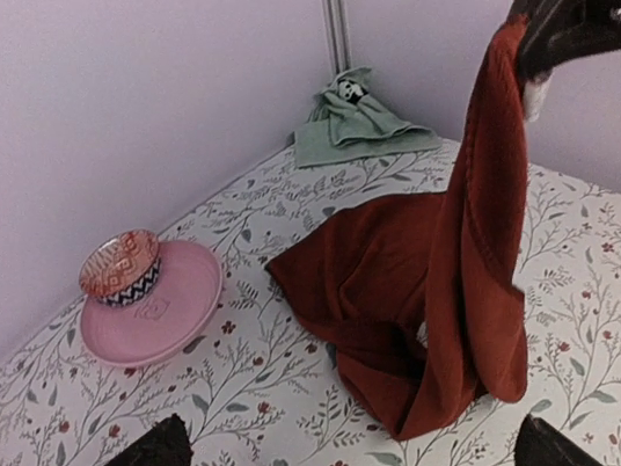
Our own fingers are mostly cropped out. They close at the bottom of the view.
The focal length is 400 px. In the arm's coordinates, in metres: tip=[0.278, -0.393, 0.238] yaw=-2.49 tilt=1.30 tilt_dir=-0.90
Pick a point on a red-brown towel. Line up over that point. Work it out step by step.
Red-brown towel: at (392, 261)
Where the gripper would land: below the image
Gap right in the image: about 0.028 m
Gap up in the image: about 0.301 m
Image right, in the arm's axes = (cos(yaw), sin(yaw)) = (cos(-2.49), sin(-2.49)) = (-0.795, -0.606)
Image up, in the arm's axes = (-sin(yaw), cos(yaw)) = (0.606, -0.795)
Move = gap right * image right + gap up * image up = 0.028 * (-0.795, -0.606) + 0.301 * (0.606, -0.795) = (0.160, -0.256) m
Target = tip + move = (0.278, -0.393) + (0.160, -0.256) = (0.438, -0.649) m
Distance to move = sqrt(0.160^2 + (-0.256)^2) = 0.302 m
Lined up before moving (within 0.02 m)? 0.302 >= 0.02, so no
